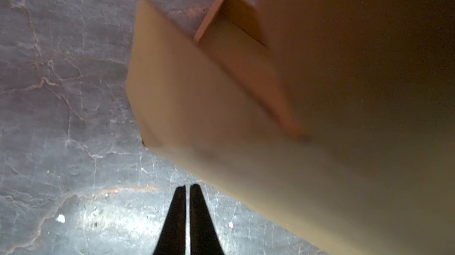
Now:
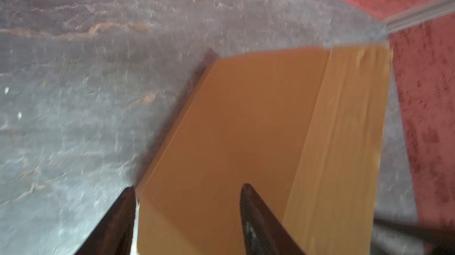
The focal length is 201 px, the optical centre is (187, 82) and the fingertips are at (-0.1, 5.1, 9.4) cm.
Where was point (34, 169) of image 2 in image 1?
[47, 61]
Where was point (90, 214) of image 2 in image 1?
[104, 132]
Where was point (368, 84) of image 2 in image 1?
out of view
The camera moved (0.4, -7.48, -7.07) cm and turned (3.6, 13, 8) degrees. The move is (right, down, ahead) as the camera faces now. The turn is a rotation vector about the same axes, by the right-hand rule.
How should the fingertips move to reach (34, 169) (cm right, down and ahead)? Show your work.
Match in image 1: (47, 61)
Lens distortion: small, but non-square pixels can throw off triangulation
Depth by eye: about 21.6 cm
Right of the camera: about -16.5 cm
Down from the camera: about 8.8 cm
Offset = (right, down, depth) - fingertips = (-16.5, 8.8, 21.6) - (-0.1, 5.1, 9.4) = (-16.4, 3.7, 12.2) cm
Would closing now pinch that exact spot? no
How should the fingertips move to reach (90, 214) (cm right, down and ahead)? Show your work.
Match in image 1: (104, 132)
Lens distortion: small, but non-square pixels can throw off triangulation
Depth by eye: about 22.8 cm
Right of the camera: about -11.1 cm
Down from the camera: about 14.1 cm
Offset = (right, down, depth) - fingertips = (-11.1, 14.1, 22.8) - (-0.1, 5.1, 9.4) = (-11.0, 9.0, 13.4) cm
Would closing now pinch that exact spot? no
